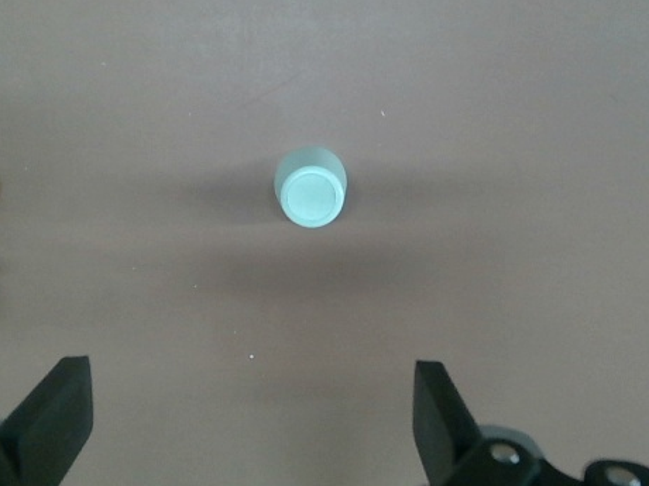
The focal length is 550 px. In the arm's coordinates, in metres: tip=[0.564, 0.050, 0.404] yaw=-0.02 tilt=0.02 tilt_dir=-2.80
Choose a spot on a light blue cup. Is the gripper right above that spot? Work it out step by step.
Light blue cup: at (311, 178)
Where the gripper would land: (285, 195)
Error right in the image ≈ 0.024 m
Error up in the image ≈ 0.016 m
Image right, in the arm's axes = (cos(yaw), sin(yaw)) = (cos(-0.02), sin(-0.02)) = (1.000, -0.020)
Image up, in the arm's axes = (-sin(yaw), cos(yaw)) = (0.020, 1.000)
Move = error right × image right + error up × image up = 0.024 × (1.000, -0.020) + 0.016 × (0.020, 1.000) = (0.024, 0.016) m
Goal = tip + move = (0.564, 0.050) + (0.024, 0.016) = (0.588, 0.066) m
Length of the move = √(0.024² + 0.016²) = 0.029 m
Lined up (within 0.02 m)? 0.029 ≥ 0.02, so no
